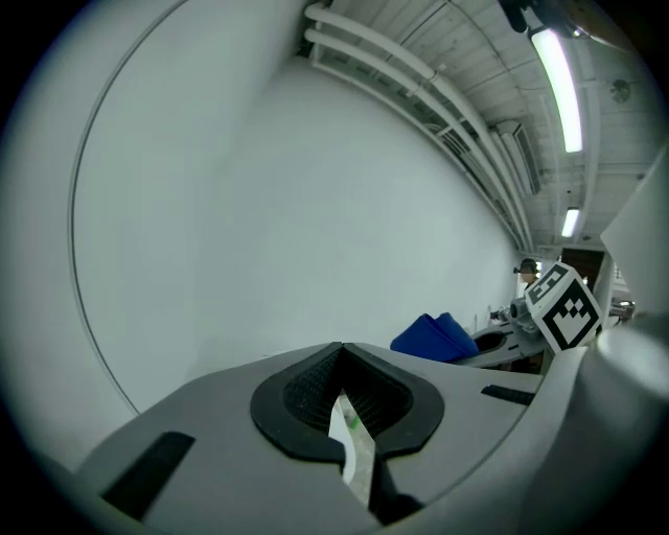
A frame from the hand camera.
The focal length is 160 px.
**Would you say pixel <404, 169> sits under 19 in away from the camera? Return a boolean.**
false

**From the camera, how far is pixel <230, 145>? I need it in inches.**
27.9 in

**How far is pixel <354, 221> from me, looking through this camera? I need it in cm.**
108.0 cm

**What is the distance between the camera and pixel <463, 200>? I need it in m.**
1.629 m

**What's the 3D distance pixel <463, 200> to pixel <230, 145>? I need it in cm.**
244.7 cm

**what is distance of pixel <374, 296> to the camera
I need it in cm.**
121.0 cm

